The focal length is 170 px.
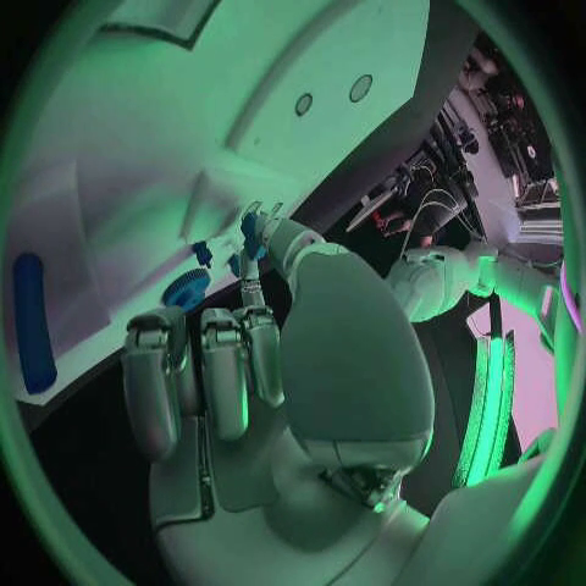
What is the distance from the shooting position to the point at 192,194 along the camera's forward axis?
85mm

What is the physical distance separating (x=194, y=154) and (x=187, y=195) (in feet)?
0.082

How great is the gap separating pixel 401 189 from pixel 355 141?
1.292 metres

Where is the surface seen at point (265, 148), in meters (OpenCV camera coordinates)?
(-0.014, -0.072, 0.087)

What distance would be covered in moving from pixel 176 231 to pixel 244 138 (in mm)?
70

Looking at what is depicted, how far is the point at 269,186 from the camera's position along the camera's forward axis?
12.9 centimetres

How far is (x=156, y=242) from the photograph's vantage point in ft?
0.294

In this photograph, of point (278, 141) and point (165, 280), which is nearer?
point (278, 141)

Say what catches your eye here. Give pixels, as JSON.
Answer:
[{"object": "long blue cylinder", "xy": [34, 320]}]

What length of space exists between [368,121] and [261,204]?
132mm

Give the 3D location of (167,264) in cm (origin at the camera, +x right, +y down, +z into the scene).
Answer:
(-10.5, -1.9, 12.0)

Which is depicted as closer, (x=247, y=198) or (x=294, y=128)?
(x=294, y=128)

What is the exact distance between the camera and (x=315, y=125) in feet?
0.303

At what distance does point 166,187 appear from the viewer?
0.217 ft

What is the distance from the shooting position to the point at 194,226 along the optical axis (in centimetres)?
10.1

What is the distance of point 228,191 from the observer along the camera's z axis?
0.326ft

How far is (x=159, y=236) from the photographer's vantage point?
87mm

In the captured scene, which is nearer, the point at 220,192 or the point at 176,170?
the point at 176,170
